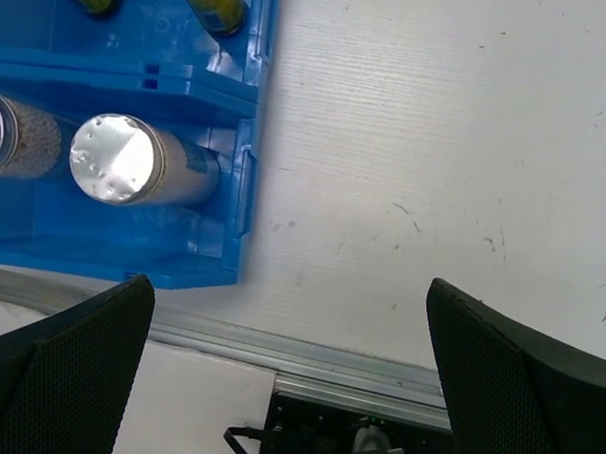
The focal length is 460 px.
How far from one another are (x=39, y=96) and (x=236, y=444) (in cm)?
35.8

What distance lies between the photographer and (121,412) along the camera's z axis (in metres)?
0.126

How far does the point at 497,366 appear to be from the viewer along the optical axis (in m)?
0.092

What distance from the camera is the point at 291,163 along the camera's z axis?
1.423ft

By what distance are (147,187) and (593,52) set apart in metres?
0.394

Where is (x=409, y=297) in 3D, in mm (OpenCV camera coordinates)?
(99, 66, 427)

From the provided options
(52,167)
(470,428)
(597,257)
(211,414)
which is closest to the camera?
(470,428)

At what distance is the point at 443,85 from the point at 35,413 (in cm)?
41.0

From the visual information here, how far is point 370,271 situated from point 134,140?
239mm

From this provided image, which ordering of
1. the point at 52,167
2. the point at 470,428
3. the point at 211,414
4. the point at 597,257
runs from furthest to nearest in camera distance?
the point at 211,414 → the point at 597,257 → the point at 52,167 → the point at 470,428

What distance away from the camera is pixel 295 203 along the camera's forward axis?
0.435 meters

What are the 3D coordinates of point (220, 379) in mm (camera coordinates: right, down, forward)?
(-80, 148, 443)

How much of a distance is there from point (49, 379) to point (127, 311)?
38mm

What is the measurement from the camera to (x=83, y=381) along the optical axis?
0.342ft

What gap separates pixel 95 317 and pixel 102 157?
0.207 metres

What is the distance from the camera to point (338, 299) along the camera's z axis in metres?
0.434

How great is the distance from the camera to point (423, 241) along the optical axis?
1.390 feet

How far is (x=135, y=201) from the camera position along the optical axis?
29.8cm

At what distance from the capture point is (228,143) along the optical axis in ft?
1.432

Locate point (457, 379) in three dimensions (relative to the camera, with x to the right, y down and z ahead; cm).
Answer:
(4.0, 3.9, 11.6)

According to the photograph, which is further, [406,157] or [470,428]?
[406,157]

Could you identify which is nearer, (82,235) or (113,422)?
(113,422)
